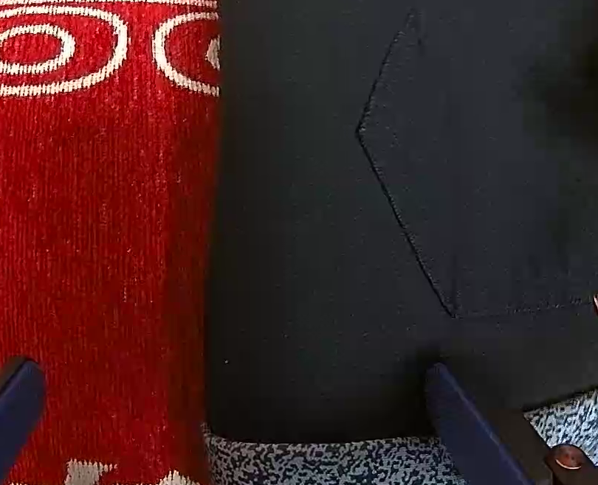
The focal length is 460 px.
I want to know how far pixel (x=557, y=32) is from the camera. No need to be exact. 14 cm.
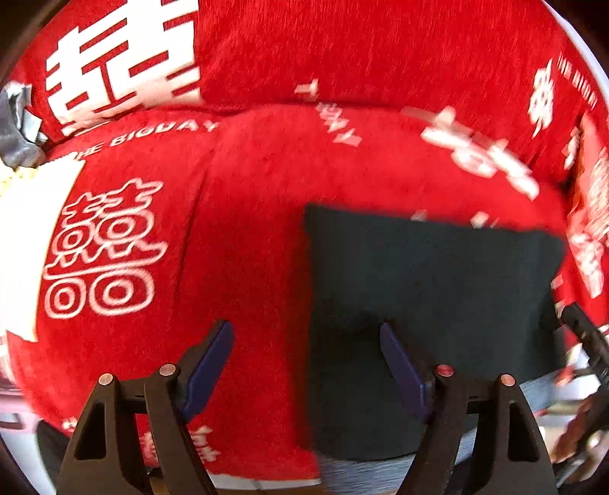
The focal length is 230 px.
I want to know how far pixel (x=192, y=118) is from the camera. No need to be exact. 31 cm.
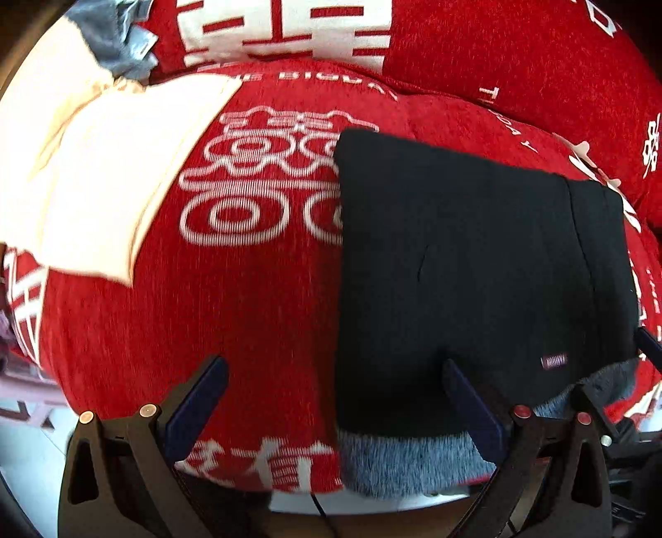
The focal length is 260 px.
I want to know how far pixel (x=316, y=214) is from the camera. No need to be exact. 17 cm.
